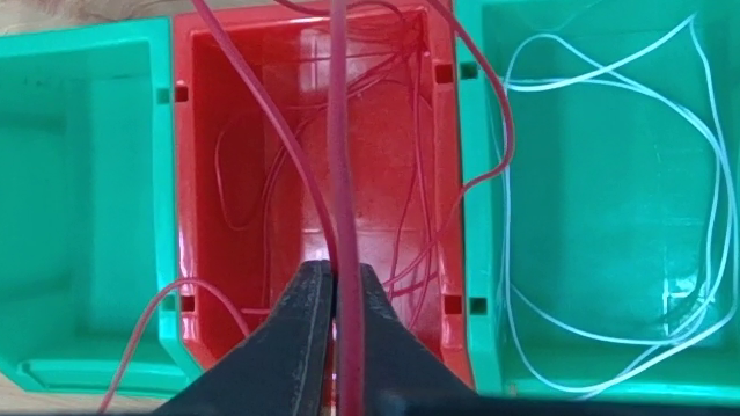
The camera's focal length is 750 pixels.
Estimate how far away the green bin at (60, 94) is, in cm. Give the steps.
Real size ≈ 18.0 cm
Opposite edges: (59, 31), (68, 391)
Size in the image = sqrt((68 - 59)^2 + (391 - 31)^2) = 360 px
Distance = focal length * real size / size in the image = 750 * 18.0 / 360 = 37.5 cm
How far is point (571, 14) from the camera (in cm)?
30.0
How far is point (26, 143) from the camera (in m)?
0.387
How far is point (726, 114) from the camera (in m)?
0.318
